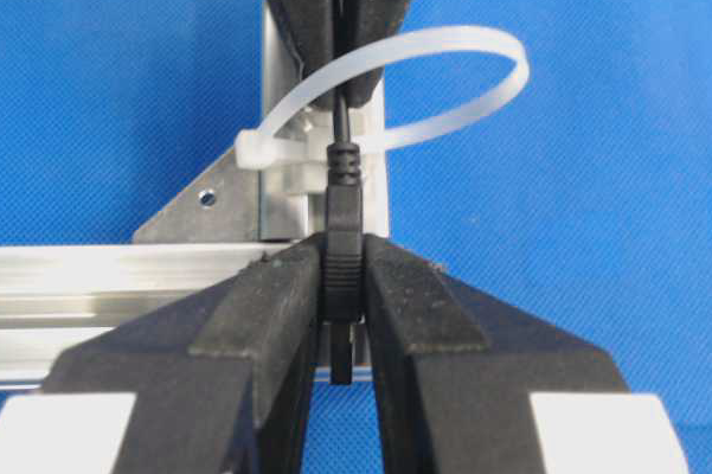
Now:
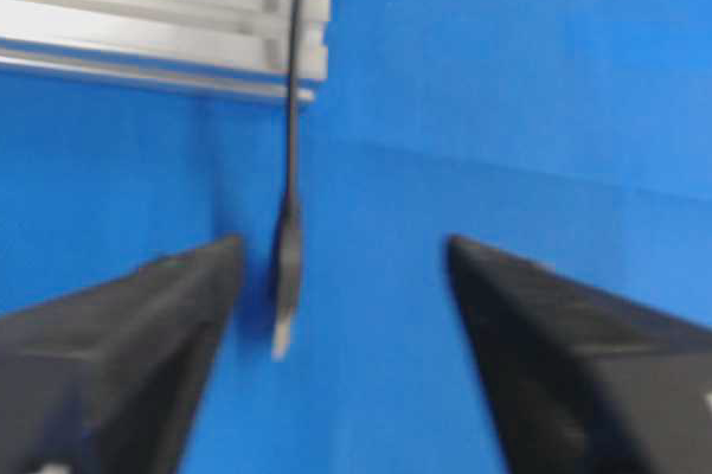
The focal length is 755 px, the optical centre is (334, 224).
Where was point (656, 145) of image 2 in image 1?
out of view
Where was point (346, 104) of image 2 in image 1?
hidden
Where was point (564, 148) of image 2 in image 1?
out of view
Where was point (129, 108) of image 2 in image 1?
hidden
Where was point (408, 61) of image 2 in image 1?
[510, 290]
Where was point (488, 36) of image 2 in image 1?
[615, 235]
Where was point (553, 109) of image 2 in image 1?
out of view
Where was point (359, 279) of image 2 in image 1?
out of view
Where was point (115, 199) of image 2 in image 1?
out of view
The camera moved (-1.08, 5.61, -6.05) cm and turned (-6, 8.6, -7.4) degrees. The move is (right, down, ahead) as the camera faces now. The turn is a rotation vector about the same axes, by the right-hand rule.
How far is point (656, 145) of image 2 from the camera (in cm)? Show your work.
Match in image 1: out of view, so can't triangulate
Depth by eye ≈ 27.3 cm
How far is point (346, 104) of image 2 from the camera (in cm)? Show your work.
Match in image 1: hidden, so can't triangulate
Depth by eye ≈ 24.9 cm
